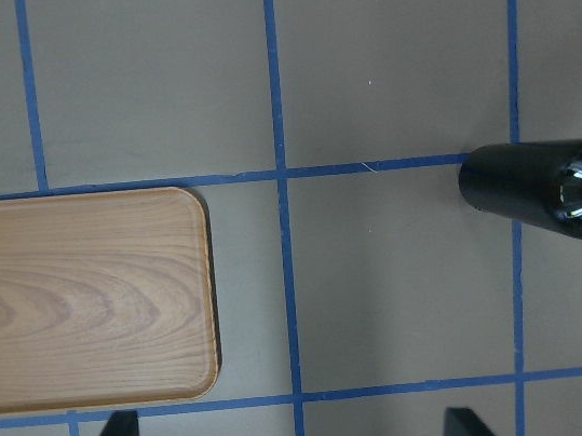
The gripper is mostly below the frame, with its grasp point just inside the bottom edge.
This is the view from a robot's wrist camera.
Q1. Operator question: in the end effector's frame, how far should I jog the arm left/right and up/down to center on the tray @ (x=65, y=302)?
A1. Left 20.7 cm; down 4.6 cm

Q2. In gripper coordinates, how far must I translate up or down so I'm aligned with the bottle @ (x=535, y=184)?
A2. Up 7.7 cm

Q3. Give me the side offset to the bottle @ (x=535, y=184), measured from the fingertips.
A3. Right 19.8 cm

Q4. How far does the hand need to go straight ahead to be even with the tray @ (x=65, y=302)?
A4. About 35.7 cm

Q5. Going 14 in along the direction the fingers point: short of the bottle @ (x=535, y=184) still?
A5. No

